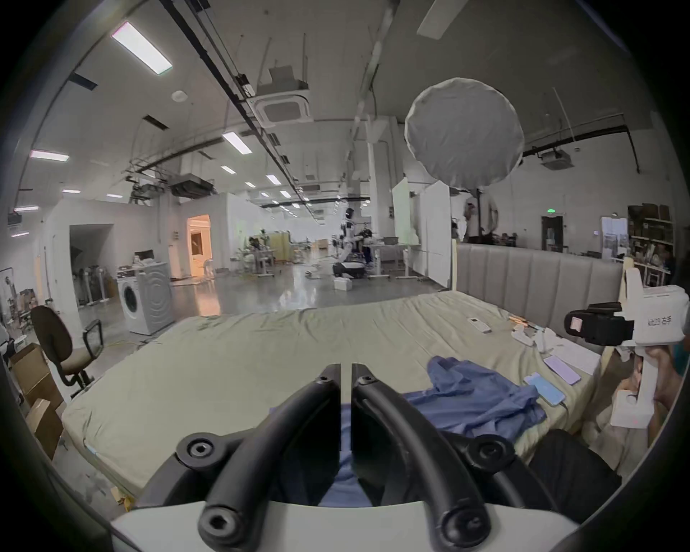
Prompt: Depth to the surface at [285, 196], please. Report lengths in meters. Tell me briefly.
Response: 7.42 m from the camera.

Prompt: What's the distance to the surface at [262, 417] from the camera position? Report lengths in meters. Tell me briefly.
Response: The surface at [262, 417] sits about 0.41 m away.

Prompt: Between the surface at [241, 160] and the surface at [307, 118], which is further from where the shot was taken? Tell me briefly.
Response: Looks like the surface at [241, 160].

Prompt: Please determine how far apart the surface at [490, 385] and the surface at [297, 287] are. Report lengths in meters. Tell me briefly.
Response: Close to 3.87 m.

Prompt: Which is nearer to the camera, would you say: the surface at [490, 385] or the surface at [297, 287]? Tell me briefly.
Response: The surface at [490, 385] is the nearer one.

